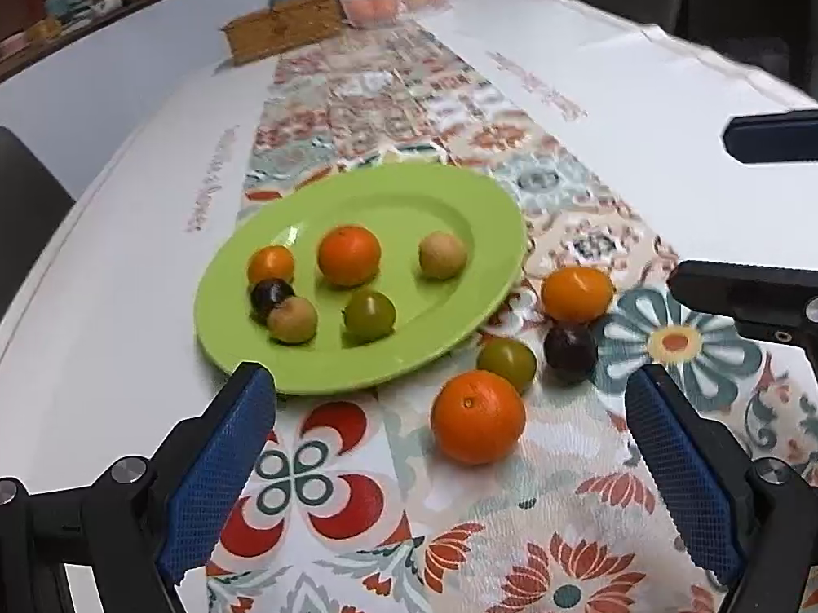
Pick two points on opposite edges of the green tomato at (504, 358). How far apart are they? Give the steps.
True span ≈ 2.7 cm
Endpoints: (482, 346), (534, 375)
Apparent span = √((534 − 482)² + (375 − 346)²) = 60 px
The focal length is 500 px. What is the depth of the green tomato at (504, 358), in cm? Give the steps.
Distance from the camera = focal length × true span ÷ apparent span = 500 × 2.7 ÷ 60 = 22.5 cm
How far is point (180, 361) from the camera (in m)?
0.283
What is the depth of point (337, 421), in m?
0.231
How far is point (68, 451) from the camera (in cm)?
22.8
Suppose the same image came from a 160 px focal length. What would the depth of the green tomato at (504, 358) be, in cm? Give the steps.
Distance from the camera = focal length × true span ÷ apparent span = 160 × 2.7 ÷ 60 = 7.2 cm
